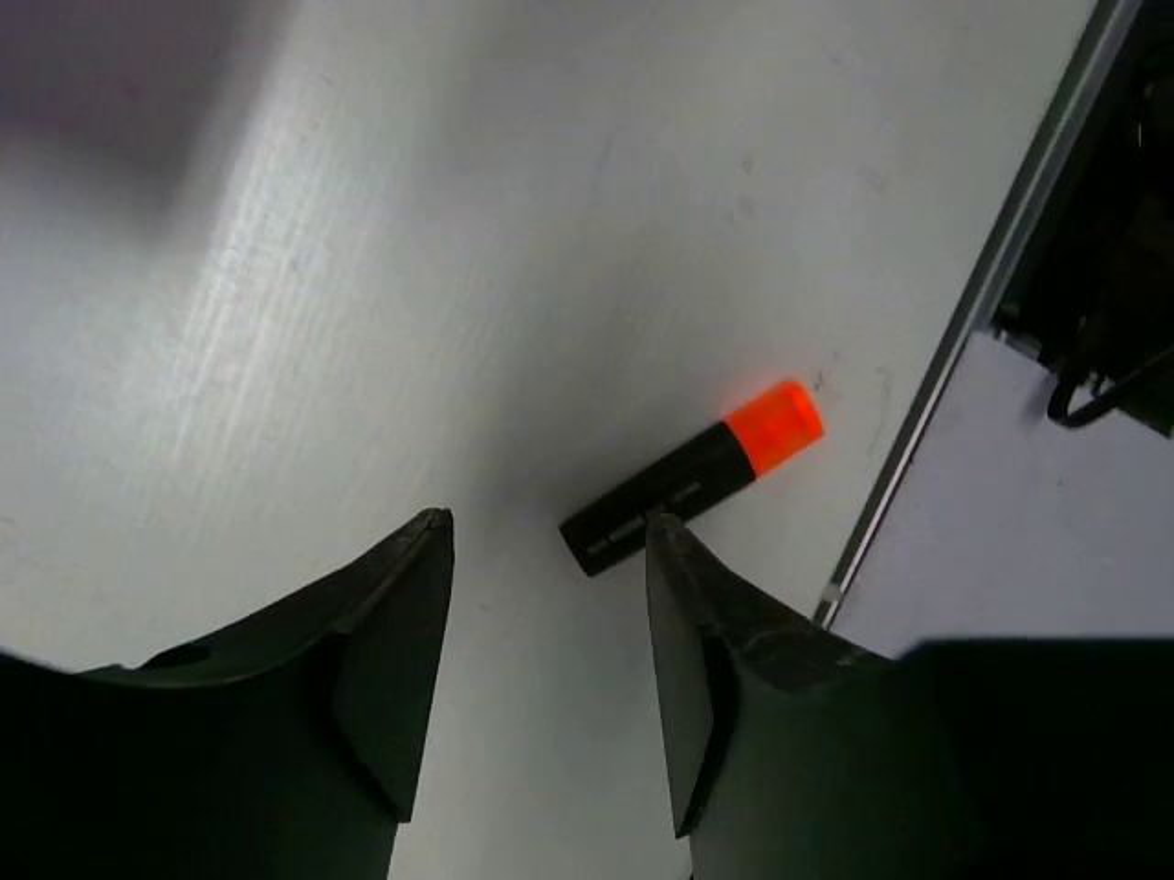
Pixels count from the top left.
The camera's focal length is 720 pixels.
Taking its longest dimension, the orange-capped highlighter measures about 0.105 meters.
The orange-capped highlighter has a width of 0.025 meters.
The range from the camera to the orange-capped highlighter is 0.267 meters.
